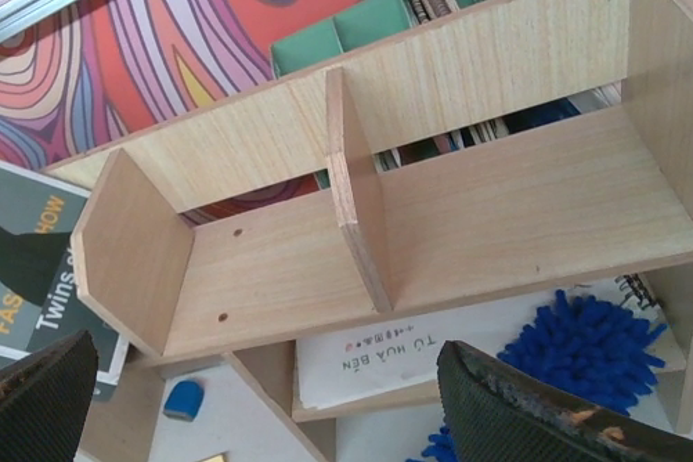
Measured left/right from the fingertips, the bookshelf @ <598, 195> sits 0.213 metres right.
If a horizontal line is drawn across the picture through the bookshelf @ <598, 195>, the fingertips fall below it.
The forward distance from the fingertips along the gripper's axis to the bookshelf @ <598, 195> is 0.192 metres.
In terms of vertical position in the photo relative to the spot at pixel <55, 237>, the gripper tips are further down.
